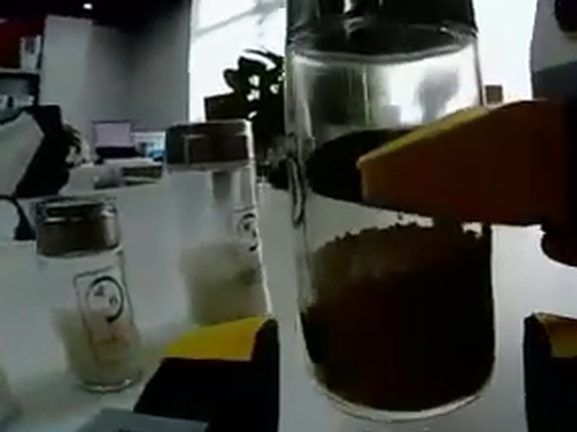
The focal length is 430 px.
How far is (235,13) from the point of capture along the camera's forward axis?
3695 millimetres

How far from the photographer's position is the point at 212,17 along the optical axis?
156.25 inches

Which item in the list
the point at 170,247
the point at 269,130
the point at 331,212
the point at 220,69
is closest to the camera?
the point at 331,212

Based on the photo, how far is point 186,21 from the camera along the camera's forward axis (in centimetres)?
426.2

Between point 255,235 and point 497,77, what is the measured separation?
2.32m

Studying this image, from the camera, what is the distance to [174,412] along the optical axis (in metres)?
0.08

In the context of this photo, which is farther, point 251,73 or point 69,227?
point 251,73

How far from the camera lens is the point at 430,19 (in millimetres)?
82

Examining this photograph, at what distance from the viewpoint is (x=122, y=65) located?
5.08 metres

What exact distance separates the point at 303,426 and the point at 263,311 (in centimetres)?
10.6

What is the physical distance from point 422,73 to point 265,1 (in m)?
3.78

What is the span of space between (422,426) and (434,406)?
66mm

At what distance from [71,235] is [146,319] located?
0.12 m

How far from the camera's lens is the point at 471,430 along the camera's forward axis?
13.5 cm

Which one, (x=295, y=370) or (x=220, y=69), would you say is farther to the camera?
(x=220, y=69)

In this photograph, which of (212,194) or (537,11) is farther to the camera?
(212,194)

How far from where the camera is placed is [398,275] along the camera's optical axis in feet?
0.29

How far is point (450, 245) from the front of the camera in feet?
0.28

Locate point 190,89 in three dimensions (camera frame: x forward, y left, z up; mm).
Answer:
(4344, 1093, 1282)

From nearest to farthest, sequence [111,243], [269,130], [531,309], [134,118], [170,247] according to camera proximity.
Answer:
[111,243] → [531,309] → [170,247] → [269,130] → [134,118]

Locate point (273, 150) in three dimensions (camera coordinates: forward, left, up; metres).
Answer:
(1.001, 0.037, 0.153)

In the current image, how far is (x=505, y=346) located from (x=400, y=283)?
0.14 meters

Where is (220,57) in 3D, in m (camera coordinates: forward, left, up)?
(3.902, 0.710, 1.483)
